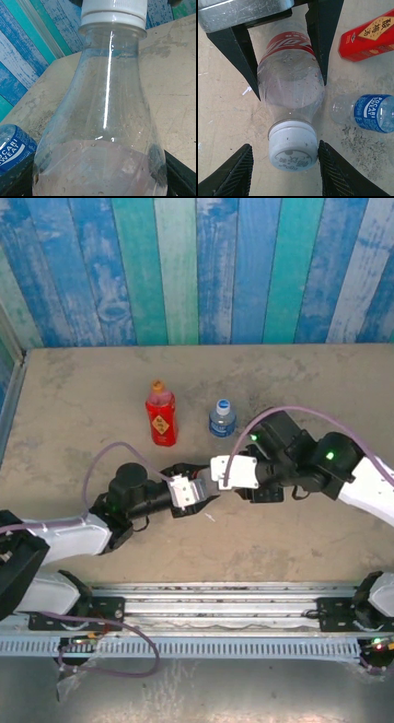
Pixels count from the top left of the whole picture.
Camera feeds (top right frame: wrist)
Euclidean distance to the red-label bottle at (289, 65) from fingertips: 3in.
